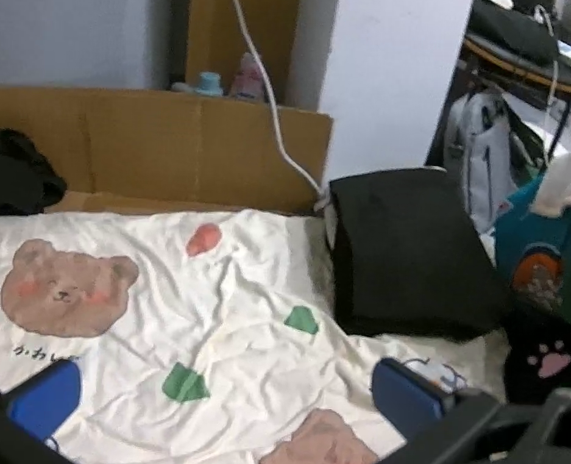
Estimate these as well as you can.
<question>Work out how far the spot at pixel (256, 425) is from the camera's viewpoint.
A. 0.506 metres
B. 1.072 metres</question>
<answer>A</answer>
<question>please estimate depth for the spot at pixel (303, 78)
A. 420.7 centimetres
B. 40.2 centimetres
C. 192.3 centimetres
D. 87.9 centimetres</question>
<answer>D</answer>
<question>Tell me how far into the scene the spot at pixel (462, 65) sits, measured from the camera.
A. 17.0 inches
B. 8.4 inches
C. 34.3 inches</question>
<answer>C</answer>
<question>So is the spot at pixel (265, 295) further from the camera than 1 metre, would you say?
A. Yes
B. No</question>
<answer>B</answer>
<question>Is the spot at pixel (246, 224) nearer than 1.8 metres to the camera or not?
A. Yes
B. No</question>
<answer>A</answer>
